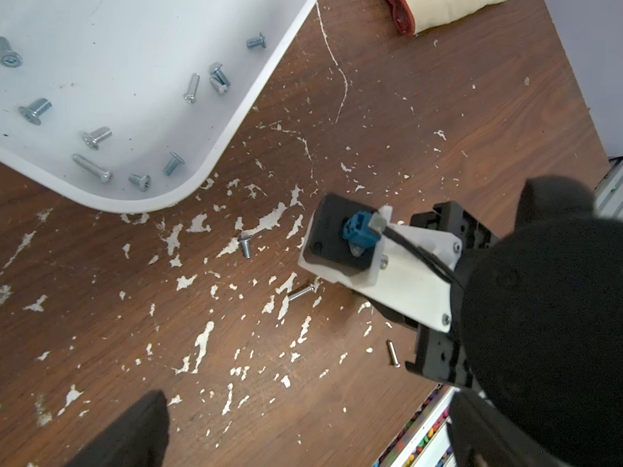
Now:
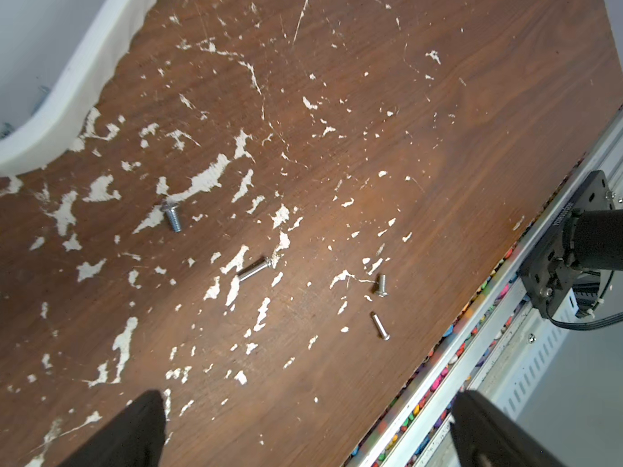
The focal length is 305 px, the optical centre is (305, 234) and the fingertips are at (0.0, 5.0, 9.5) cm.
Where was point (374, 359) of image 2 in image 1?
[394, 380]
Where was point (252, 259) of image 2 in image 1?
[299, 284]
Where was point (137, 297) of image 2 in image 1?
[215, 306]
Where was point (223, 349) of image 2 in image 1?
[273, 355]
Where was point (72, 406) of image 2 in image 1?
[163, 388]
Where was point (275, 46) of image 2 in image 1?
[322, 126]
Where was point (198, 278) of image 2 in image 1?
[259, 295]
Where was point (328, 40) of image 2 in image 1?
[360, 122]
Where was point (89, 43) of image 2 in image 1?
[226, 132]
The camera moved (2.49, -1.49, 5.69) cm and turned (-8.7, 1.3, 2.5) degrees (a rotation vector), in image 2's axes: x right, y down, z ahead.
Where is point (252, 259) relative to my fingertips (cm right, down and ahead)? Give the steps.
Same point in image 1: (299, 284)
Lens distortion: small
Corrected for the turn = (299, 284) rotated by (8.7, -1.3, -2.5) degrees = (293, 238)
Shift in x = 293 − 252 = 41 px
Pixels from centre = 293 − 305 = -12 px
Depth = (focal length × move right − pixels from centre × move ahead) ÷ shift = (305 × 2.49 − (-12) × 5.69) ÷ 41 = (759.45 − (-68.28)) ÷ 41 = 827.73 ÷ 41 = 20.2 cm
Right of the camera = (x − centre x) × depth ÷ focal length = (252 − 305) × 20.2 ÷ 305 = -3.5 cm
Down from the camera = (y − centre y) × depth ÷ focal length = (259 − 234) × 20.2 ÷ 305 = 1.7 cm
Offset = (right, down, depth) − fingertips = (-3.5, 1.7, 20.2) − (0.0, 5.0, 9.5) = (-3.5, -3.3, 10.7) cm
If I closed now, would that point be between the fingertips? no
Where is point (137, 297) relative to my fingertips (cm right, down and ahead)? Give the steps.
Same point in image 1: (215, 306)
Lens distortion: small
Corrected for the turn = (215, 306) rotated by (8.7, -1.3, -2.5) degrees = (212, 263)
Shift in x = 212 − 137 = 75 px
Pixels from centre = 212 − 305 = -93 px
Depth = (focal length × move right − pixels from centre × move ahead) ÷ shift = (305 × 2.49 − (-93) × 5.69) ÷ 75 = (759.45 − (-529.17)) ÷ 75 = 1288.62 ÷ 75 = 17.2 cm
Right of the camera ≈ -9.5 cm
Down from the camera ≈ 3.3 cm
Offset = (right, down, depth) − fingertips = (-9.5, 3.3, 17.2) − (0.0, 5.0, 9.5) = (-9.5, -1.7, 7.7) cm
If I closed now, would that point be between the fingertips? no
